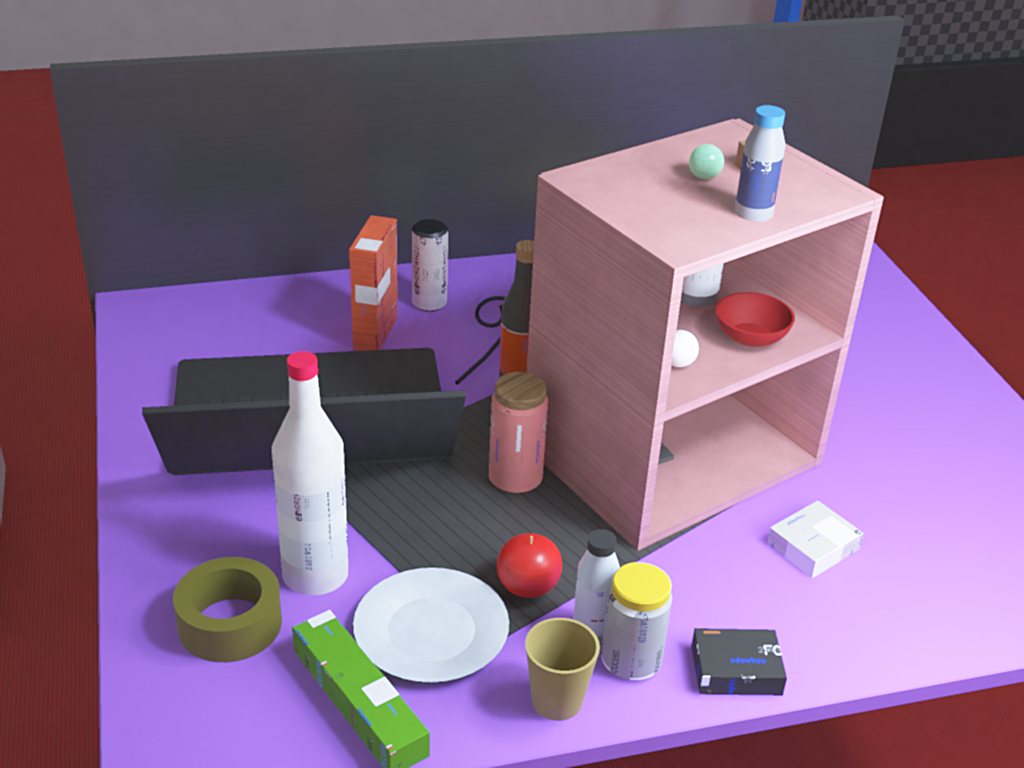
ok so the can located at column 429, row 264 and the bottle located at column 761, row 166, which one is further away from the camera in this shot I think the can.
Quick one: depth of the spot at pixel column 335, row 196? The spot at pixel column 335, row 196 sits about 6.6 ft away.
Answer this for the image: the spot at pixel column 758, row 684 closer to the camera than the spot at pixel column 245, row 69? Yep.
